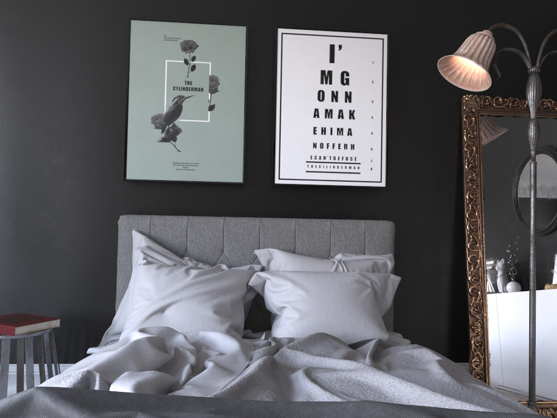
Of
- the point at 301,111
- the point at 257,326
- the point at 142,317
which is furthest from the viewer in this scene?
the point at 301,111

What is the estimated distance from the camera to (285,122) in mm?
3241

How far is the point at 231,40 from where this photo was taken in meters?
3.22

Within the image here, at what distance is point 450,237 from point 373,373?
77.9 inches

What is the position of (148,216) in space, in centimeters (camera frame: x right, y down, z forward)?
(-82, -1, 306)

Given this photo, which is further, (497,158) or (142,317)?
(497,158)

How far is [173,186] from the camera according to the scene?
3215 mm

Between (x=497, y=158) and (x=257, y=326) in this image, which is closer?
(x=257, y=326)

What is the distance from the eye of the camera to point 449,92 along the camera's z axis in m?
3.40

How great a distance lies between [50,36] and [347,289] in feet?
8.25

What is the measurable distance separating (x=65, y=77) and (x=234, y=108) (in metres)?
1.13

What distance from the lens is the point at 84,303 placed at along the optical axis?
3.15 m

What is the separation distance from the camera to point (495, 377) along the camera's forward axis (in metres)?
3.17

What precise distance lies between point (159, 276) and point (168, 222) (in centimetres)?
55

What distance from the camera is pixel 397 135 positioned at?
336 cm

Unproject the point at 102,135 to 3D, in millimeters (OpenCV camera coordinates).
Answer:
(-1162, -550, 3184)

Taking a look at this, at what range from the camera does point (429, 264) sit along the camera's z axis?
3.35 m

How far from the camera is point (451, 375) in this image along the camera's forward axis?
182 centimetres

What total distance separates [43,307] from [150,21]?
1.99 meters

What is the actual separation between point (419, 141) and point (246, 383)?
2390mm

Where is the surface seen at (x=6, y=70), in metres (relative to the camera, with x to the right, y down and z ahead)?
(-1.77, -0.96, 3.14)

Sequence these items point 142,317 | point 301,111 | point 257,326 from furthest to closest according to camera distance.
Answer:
point 301,111 → point 257,326 → point 142,317
